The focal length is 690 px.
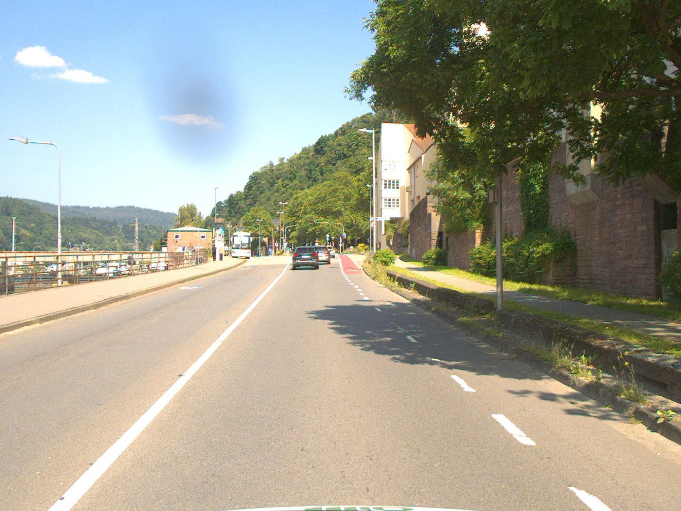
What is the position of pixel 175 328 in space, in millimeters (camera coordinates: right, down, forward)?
(-3200, 1365, 13295)

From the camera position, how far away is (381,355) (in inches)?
386

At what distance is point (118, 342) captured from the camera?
11.4m

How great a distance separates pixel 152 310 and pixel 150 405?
11122 millimetres

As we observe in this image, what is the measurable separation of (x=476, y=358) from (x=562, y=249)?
1377cm

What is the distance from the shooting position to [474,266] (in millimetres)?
32525

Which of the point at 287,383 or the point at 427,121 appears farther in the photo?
the point at 427,121

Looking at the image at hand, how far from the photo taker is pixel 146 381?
26.3 ft

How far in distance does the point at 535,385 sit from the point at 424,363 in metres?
1.77

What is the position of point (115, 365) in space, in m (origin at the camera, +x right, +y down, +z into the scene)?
(-3.02, 1.41, 9.16)

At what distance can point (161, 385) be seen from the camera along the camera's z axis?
7.77 meters

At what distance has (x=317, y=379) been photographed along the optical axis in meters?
8.07

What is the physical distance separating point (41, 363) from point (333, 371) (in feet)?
13.7

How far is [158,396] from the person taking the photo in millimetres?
7233

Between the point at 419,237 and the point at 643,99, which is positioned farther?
the point at 419,237

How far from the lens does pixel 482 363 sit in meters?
9.28

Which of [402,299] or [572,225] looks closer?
[402,299]

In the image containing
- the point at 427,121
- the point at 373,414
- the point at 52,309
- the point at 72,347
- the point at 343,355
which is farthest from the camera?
the point at 52,309

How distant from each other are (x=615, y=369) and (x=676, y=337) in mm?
1976

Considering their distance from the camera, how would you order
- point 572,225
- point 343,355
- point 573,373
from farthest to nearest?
point 572,225, point 343,355, point 573,373

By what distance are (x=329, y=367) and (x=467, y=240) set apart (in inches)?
1027

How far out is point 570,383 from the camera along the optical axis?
7947 millimetres

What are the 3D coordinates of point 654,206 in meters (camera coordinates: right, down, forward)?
(7.77, -1.16, 17.22)
